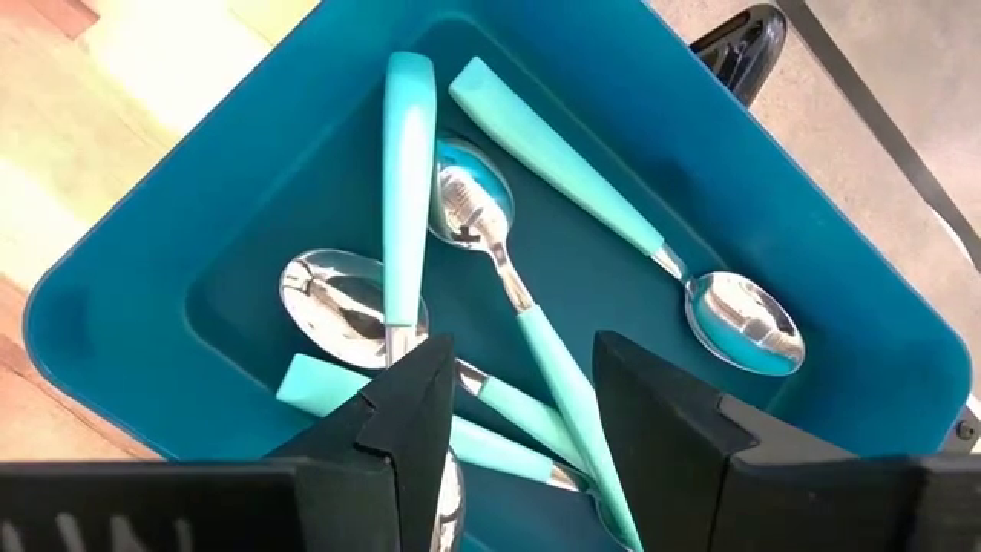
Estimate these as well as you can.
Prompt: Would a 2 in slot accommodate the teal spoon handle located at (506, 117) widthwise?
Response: Yes

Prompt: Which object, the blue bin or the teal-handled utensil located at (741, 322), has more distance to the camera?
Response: The teal-handled utensil

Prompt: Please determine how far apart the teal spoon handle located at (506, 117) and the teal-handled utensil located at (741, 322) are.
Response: Approx. 5.3 in

